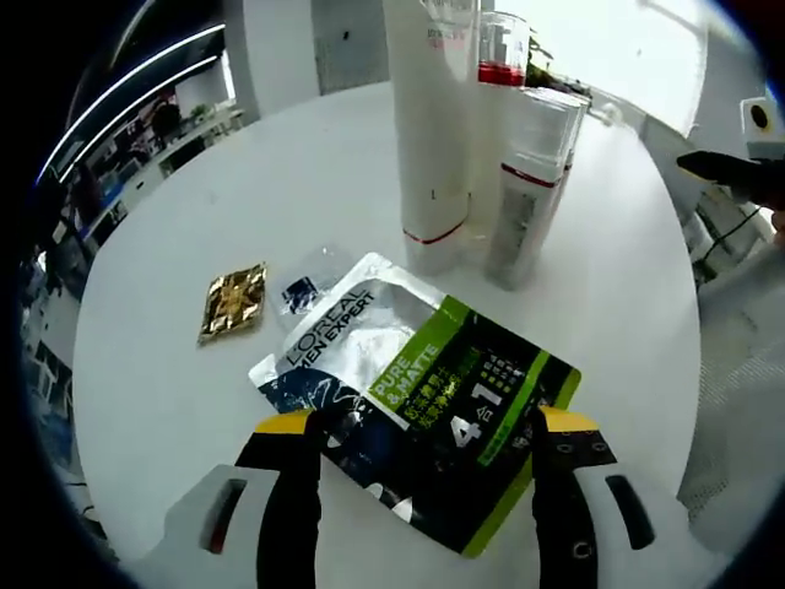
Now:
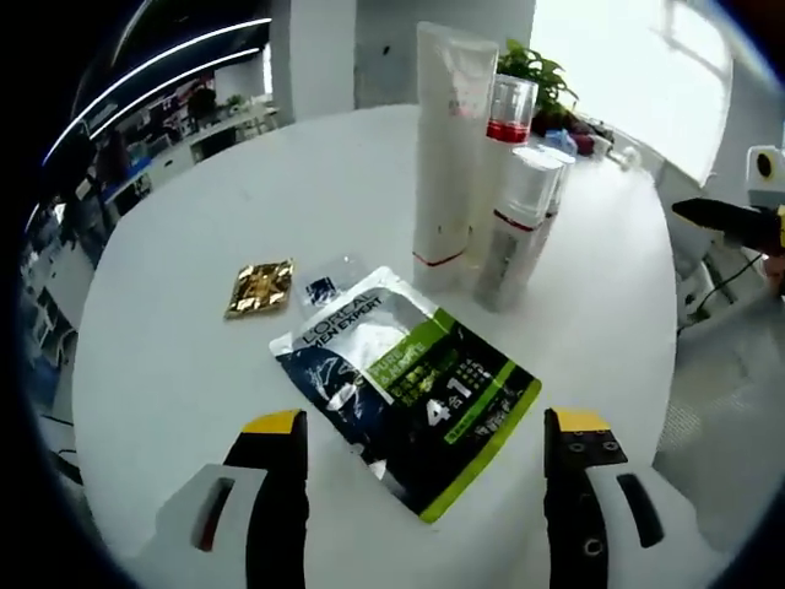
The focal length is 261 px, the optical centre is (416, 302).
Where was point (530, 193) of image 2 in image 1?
[547, 139]
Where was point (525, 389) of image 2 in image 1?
[563, 383]
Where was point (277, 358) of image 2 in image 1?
[261, 390]
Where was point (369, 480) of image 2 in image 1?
[394, 523]
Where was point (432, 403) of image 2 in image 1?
[457, 420]
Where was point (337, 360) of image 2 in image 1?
[332, 381]
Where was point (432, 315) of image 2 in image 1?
[439, 306]
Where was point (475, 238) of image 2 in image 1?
[476, 204]
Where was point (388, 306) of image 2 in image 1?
[383, 301]
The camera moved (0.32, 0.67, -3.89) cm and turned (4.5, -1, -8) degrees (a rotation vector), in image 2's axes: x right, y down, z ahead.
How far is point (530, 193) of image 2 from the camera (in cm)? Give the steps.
In image 1: (547, 139)
Lens distortion: too large to triangulate
Estimated depth ≈ 12.5 cm
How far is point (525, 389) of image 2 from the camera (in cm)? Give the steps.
In image 1: (563, 383)
Lens distortion: too large to triangulate
Estimated depth ≈ 15.9 cm
